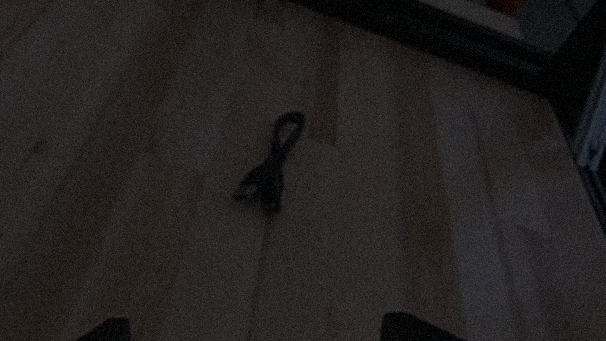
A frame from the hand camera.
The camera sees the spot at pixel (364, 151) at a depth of 479 mm.
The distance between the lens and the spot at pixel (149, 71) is 447 mm.
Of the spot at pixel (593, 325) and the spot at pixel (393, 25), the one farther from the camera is the spot at pixel (393, 25).
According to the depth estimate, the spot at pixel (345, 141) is 478 mm from the camera.
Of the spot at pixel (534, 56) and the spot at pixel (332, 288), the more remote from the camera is the spot at pixel (534, 56).
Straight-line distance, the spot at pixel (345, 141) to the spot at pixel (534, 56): 319 mm.
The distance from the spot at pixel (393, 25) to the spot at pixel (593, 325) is 344 mm.
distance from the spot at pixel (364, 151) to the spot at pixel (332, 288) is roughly 151 mm
